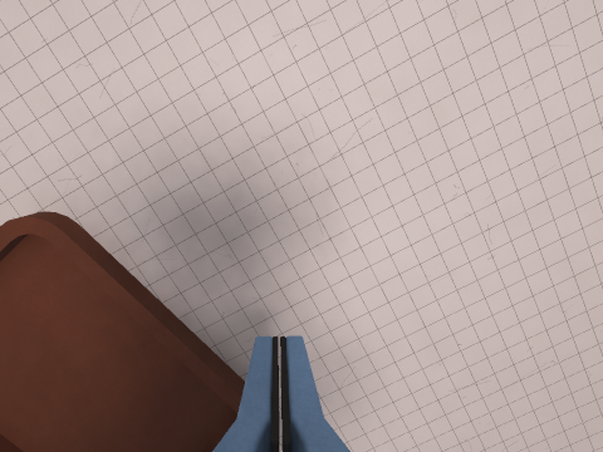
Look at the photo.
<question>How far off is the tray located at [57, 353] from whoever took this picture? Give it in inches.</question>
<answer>Somewhere near 4.8 inches.</answer>
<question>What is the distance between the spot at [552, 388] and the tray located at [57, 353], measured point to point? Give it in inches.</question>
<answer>Estimated: 8.1 inches.</answer>
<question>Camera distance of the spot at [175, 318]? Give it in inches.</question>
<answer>Estimated at 4.9 inches.</answer>
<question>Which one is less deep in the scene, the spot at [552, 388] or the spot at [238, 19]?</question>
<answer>I'd say the spot at [238, 19].</answer>
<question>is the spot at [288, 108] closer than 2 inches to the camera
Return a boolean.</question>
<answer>False</answer>
